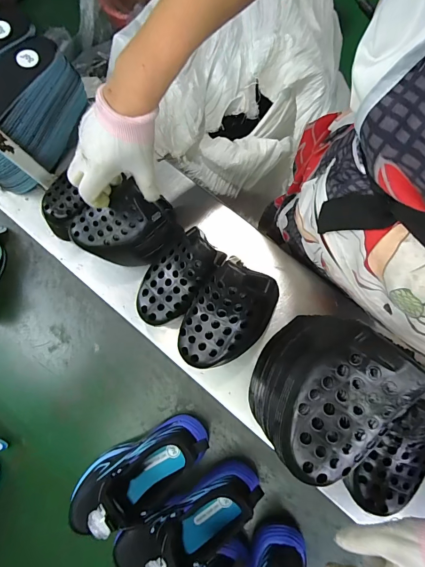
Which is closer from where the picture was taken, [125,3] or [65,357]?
[65,357]

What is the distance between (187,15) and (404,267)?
0.28m

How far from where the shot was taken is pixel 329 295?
0.51 m

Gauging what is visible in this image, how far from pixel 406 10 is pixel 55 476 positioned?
0.64 metres

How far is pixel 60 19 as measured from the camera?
134.4cm

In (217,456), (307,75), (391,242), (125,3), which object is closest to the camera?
(391,242)

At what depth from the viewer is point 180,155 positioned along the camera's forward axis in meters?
0.70

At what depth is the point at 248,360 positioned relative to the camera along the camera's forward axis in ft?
1.60

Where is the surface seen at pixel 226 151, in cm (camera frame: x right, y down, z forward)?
(3.1, -28.1, 69.9)

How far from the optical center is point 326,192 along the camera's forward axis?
343 mm

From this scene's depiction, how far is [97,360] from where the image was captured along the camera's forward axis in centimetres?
52.9

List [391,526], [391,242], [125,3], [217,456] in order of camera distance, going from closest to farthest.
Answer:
[391,242] < [391,526] < [217,456] < [125,3]

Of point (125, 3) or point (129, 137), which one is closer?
point (129, 137)

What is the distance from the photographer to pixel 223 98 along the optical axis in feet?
2.56

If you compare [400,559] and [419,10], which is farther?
[400,559]

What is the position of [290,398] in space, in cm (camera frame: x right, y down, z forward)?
(7.3, 10.7, 30.9)

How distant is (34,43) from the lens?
46.5cm

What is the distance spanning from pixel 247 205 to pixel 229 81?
293 millimetres

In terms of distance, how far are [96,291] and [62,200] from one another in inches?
5.80

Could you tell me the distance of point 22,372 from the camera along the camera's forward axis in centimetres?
54.2

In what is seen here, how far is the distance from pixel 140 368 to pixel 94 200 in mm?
265

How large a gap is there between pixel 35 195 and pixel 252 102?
52.2 cm

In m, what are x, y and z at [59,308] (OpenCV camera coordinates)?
(-0.248, 0.040, 0.547)
